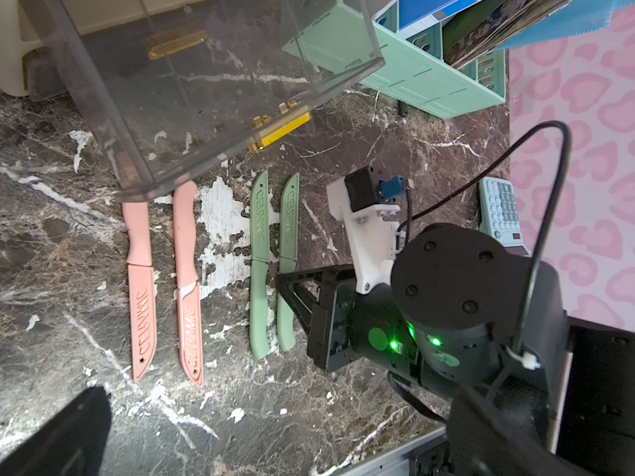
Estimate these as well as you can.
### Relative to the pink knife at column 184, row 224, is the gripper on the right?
yes

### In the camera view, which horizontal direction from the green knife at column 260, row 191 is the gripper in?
right

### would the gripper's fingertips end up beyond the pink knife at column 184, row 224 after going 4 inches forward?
no

